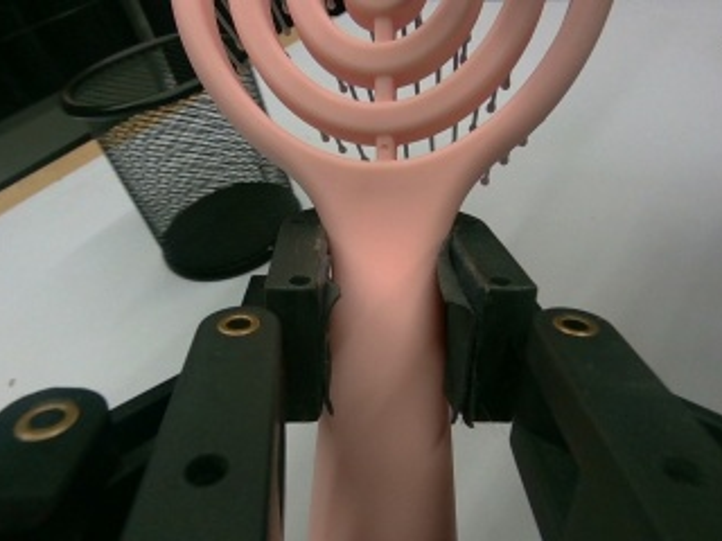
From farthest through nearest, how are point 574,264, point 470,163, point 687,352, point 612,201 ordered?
1. point 612,201
2. point 574,264
3. point 687,352
4. point 470,163

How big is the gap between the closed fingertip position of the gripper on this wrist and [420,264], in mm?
32

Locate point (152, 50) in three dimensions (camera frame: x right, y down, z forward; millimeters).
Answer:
(-105, -111, 242)

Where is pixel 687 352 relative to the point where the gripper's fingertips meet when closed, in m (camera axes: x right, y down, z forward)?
(0.110, 0.027, 0.065)

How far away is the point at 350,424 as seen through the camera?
0.083 metres

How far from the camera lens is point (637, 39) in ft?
1.251

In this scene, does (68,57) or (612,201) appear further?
(68,57)

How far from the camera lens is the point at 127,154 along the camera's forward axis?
0.696ft

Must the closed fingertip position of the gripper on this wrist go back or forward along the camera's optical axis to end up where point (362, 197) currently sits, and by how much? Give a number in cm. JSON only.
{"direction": "back", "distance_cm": 2.8}

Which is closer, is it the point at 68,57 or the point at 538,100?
the point at 538,100

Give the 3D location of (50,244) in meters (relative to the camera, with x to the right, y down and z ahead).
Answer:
(-0.205, -0.017, 0.317)

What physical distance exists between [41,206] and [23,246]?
51 mm

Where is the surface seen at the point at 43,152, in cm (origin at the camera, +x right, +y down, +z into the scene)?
(-100.4, -37.5, 151.3)

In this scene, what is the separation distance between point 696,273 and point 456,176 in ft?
0.567

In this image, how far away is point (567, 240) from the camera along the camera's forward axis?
231 millimetres

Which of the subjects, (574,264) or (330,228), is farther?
(574,264)

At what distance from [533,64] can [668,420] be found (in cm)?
36.9

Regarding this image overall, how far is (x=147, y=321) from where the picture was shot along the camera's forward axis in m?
0.243

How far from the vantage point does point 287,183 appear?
262 millimetres

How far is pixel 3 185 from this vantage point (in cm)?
146.8

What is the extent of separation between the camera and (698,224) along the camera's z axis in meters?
0.223

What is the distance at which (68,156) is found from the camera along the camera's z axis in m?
0.446

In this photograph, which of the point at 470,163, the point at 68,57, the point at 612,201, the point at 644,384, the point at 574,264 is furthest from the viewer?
the point at 68,57

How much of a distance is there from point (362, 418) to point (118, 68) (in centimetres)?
23.2

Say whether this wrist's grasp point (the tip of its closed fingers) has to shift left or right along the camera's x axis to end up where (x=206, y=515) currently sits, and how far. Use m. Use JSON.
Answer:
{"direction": "left", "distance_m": 0.019}

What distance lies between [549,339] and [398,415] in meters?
0.030

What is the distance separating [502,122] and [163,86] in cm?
22.0
